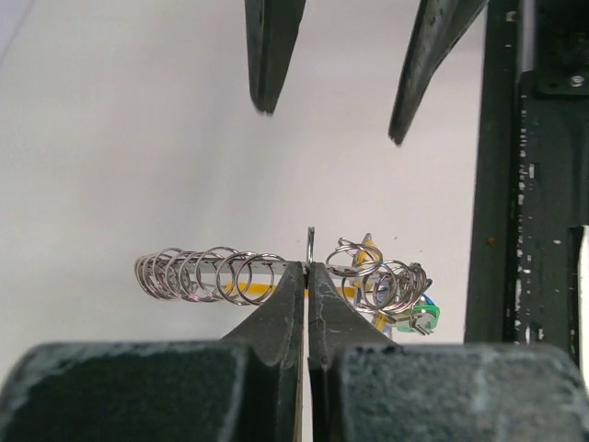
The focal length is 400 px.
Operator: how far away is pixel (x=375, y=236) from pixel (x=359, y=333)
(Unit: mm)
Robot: 310
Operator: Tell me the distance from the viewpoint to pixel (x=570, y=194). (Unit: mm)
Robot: 348
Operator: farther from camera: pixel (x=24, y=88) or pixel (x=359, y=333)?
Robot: pixel (x=24, y=88)
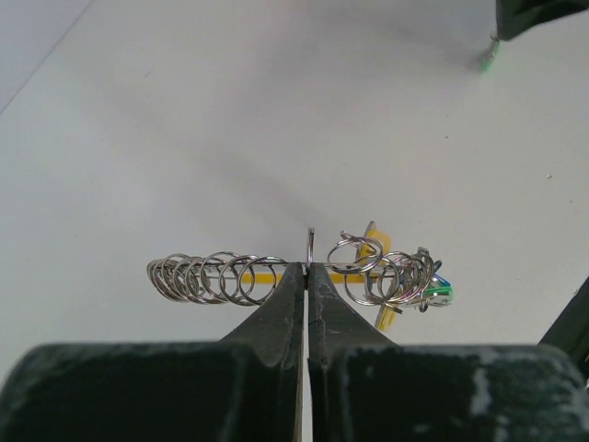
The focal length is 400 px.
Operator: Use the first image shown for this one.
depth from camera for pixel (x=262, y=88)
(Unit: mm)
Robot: 127
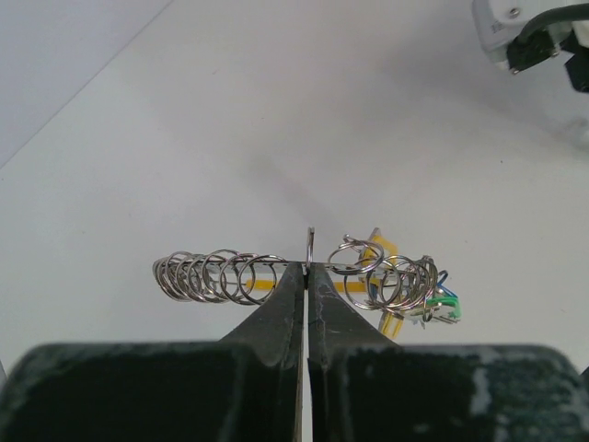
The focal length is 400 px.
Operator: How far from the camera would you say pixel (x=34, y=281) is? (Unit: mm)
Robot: 531
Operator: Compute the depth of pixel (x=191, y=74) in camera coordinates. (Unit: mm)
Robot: 558
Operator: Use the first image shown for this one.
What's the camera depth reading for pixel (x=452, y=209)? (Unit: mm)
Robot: 375
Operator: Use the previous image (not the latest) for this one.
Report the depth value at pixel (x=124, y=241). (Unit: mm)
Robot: 463
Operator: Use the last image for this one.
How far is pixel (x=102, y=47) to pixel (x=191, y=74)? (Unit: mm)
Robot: 163
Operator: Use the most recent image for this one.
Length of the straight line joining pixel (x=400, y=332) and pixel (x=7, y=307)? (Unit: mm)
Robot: 503
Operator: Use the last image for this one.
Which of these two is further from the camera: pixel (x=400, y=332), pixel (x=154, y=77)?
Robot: pixel (x=154, y=77)
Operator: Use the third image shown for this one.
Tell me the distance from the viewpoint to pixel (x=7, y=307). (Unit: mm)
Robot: 531
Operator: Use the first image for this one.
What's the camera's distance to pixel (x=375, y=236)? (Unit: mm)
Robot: 385
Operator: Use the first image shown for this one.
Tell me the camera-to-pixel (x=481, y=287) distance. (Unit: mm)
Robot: 348
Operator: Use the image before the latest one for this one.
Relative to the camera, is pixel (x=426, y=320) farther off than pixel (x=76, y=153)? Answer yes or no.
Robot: No.
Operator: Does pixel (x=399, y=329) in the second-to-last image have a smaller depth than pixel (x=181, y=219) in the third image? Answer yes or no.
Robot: Yes.
